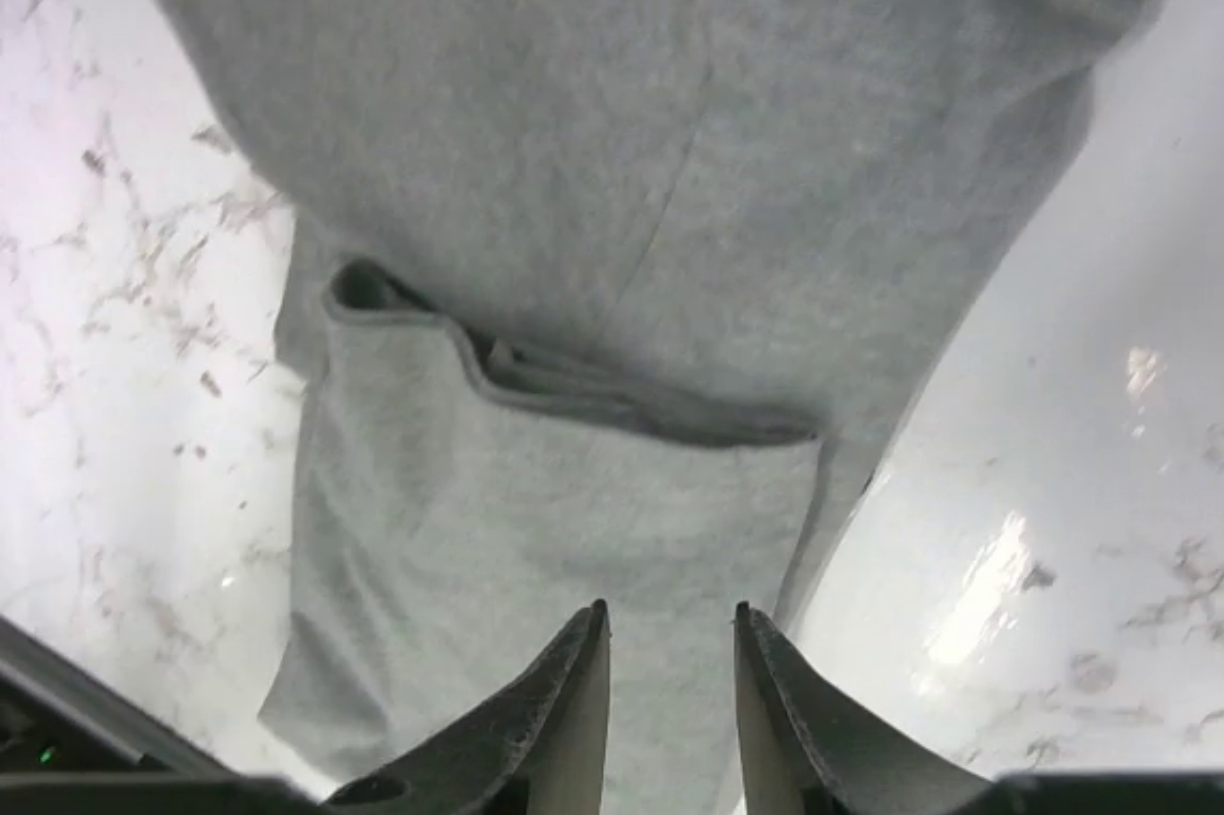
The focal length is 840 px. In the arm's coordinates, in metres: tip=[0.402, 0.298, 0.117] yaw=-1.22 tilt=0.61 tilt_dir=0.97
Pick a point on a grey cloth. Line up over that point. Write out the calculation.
Grey cloth: pixel (630, 242)
Going straight down, the gripper lands at: (785, 485)
Error right in the picture ≈ -0.047 m
Error up in the picture ≈ 0.059 m
Picture right, in the arm's axes = (cos(yaw), sin(yaw)) = (cos(-1.22), sin(-1.22)) = (0.344, -0.939)
Picture up, in the arm's axes = (-sin(yaw), cos(yaw)) = (0.939, 0.344)
Move = error right × picture right + error up × picture up = -0.047 × (0.344, -0.939) + 0.059 × (0.939, 0.344) = (0.039, 0.064) m
New position = tip + move = (0.402, 0.298) + (0.039, 0.064) = (0.441, 0.362) m
Length of the move = √(0.039² + 0.064²) = 0.075 m
Lined up before moving (within 0.02 m)? 0.075 ≥ 0.02, so no
